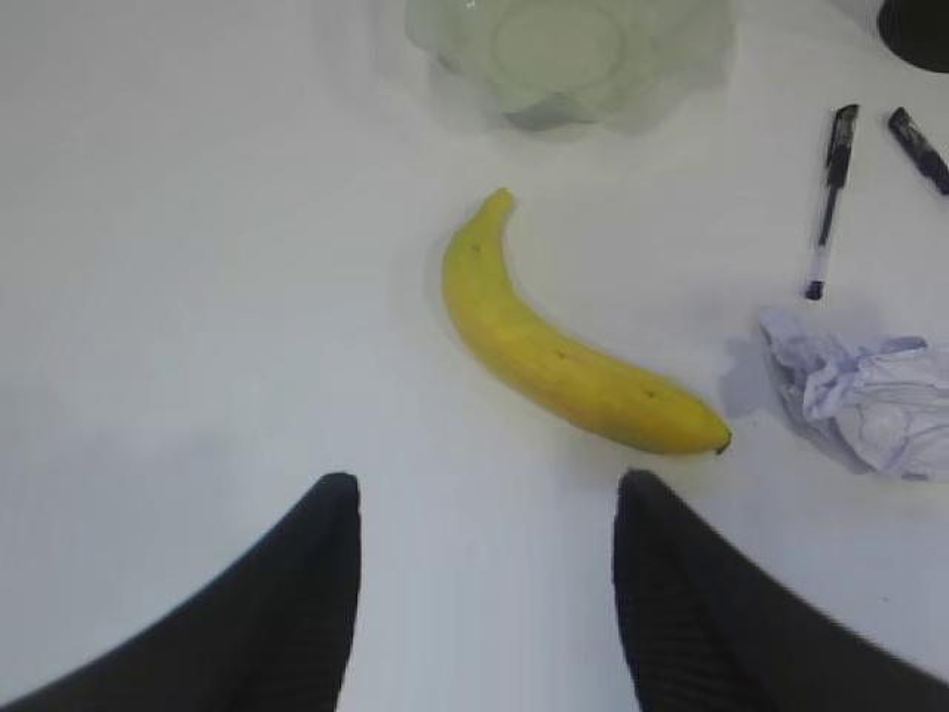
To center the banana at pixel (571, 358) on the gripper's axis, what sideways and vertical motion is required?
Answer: right 45 millimetres and down 75 millimetres
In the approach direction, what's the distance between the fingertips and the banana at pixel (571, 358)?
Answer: 245 millimetres
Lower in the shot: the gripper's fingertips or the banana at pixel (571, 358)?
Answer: the gripper's fingertips
